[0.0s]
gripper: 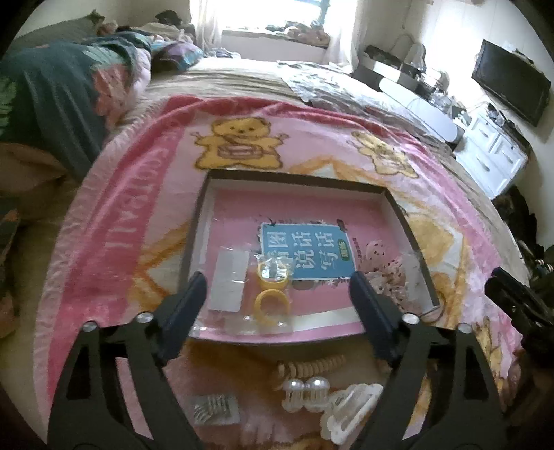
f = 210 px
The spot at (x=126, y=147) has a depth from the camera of 327 mm.
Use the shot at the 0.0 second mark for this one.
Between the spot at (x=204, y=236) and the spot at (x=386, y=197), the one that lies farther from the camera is the spot at (x=386, y=197).
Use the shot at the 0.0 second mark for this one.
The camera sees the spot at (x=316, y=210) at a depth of 321 mm.
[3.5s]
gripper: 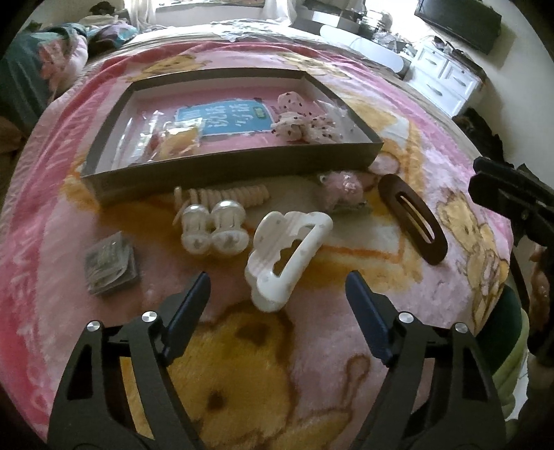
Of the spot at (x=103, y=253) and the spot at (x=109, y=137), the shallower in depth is the spot at (x=103, y=253).
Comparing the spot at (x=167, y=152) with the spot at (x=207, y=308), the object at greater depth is the spot at (x=167, y=152).
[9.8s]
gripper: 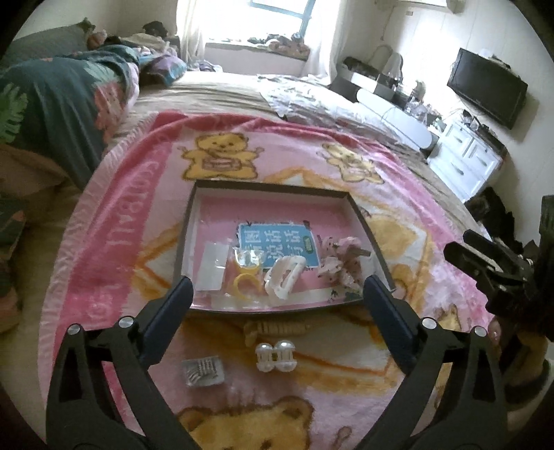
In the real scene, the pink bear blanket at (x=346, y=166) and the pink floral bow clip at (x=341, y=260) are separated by 367 mm, point to point.
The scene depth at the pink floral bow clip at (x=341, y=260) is 301 mm.
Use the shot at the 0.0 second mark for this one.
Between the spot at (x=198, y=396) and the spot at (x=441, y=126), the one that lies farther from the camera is the spot at (x=441, y=126).
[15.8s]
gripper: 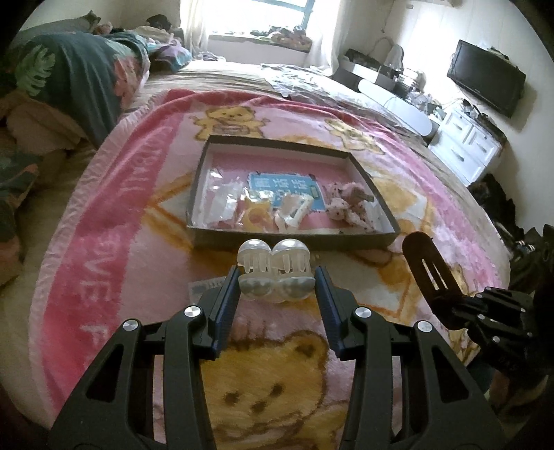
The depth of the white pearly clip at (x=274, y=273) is 110 mm.
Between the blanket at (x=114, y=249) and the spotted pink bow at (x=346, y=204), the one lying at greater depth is the spotted pink bow.
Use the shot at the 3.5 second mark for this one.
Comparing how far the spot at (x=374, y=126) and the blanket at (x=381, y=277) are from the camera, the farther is the spot at (x=374, y=126).
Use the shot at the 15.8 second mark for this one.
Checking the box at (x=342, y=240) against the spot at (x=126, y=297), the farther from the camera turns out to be the box at (x=342, y=240).
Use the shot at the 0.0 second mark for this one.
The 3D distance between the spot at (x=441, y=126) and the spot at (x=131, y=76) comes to 1963 mm.
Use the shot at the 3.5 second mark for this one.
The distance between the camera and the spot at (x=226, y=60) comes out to 395 mm.
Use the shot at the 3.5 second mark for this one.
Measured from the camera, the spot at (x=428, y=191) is 239 mm away.
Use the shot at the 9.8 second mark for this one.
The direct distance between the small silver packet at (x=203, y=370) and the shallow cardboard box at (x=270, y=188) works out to 310 mm.
